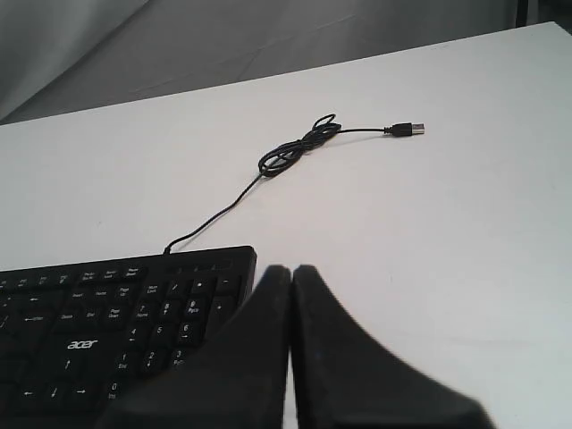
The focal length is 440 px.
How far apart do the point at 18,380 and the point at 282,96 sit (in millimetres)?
445

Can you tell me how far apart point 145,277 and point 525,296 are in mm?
276

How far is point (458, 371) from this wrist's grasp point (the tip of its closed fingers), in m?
0.19

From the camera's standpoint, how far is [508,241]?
0.33 m

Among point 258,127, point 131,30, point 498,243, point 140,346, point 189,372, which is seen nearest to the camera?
point 189,372

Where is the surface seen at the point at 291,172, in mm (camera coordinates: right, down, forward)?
(7, -26, 465)

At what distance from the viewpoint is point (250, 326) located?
8.2 centimetres

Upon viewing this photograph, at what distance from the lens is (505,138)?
43.0 centimetres

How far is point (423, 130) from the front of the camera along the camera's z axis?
0.47 m

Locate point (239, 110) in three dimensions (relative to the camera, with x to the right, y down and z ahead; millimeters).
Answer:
(-63, -119, 607)

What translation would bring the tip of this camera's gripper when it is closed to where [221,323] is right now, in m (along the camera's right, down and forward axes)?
(-0.045, 0.053, 0.180)

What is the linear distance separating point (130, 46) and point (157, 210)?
771 millimetres

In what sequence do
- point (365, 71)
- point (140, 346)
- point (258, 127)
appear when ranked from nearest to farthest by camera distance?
point (140, 346) → point (258, 127) → point (365, 71)

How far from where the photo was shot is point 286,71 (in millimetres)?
1135

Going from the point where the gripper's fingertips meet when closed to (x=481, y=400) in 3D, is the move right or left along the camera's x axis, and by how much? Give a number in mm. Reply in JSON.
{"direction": "right", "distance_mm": 108}

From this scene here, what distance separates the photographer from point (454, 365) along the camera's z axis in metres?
0.27

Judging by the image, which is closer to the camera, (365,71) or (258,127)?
(258,127)

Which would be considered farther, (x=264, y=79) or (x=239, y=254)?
(x=264, y=79)

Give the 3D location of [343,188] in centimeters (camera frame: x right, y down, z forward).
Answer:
(5.7, -0.8, 42.5)

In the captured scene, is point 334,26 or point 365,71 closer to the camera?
point 365,71

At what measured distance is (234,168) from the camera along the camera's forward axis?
495 millimetres

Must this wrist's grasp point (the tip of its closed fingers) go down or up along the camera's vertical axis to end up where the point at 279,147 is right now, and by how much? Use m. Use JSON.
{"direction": "up", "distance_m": 0.089}

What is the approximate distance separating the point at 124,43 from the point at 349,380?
3.814ft

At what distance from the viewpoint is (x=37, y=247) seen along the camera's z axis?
45.4 cm

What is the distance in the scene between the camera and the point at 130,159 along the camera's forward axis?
1.838ft

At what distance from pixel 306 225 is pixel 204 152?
0.655 feet

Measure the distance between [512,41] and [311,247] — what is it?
1.403 feet
